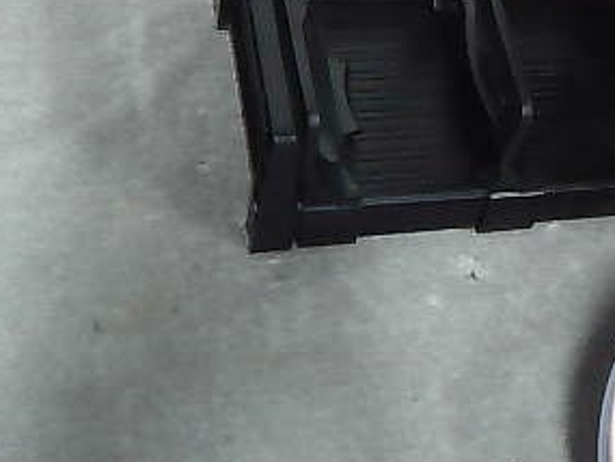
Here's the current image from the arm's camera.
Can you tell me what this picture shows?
A black, ridged tray-like holder with dividers sits on a mottled grey surface, with part of a pale rounded object at the lower right edge.
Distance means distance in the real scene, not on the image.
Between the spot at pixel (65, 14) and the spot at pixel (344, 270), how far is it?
Looks like 160 millimetres.
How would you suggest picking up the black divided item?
Grip it by its outer edge.
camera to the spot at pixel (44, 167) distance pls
Somewhere near 381 millimetres.
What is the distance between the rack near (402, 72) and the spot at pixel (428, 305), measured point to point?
Straight line: 104 millimetres.
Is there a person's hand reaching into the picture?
No, no hand is visible.
